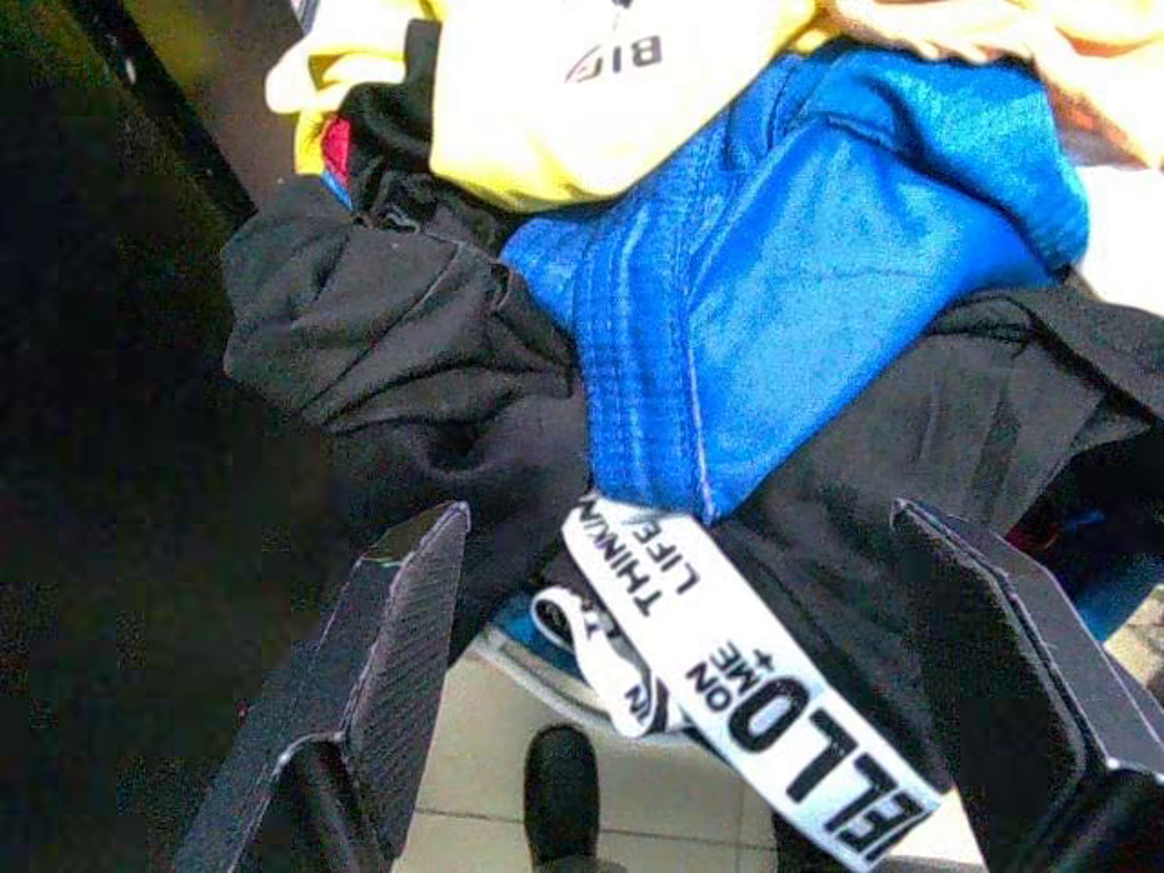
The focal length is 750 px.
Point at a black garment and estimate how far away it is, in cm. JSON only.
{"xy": [382, 328], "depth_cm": 17.8}
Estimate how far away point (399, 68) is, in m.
0.220
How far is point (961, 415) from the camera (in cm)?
18.3
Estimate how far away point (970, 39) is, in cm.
19.1
